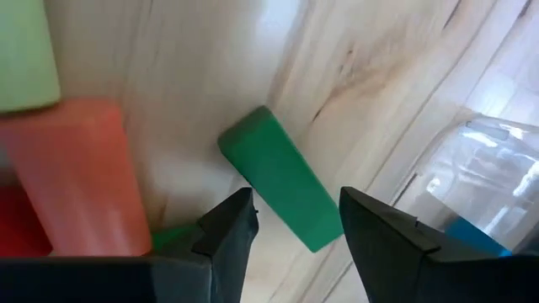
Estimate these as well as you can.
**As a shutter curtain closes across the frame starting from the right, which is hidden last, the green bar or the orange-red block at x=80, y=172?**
the orange-red block

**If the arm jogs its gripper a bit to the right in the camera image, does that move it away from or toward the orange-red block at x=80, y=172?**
away from

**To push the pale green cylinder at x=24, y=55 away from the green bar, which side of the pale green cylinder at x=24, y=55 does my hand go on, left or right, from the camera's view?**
right

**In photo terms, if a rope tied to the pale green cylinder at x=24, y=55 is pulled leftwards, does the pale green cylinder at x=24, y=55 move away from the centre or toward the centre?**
away from the centre

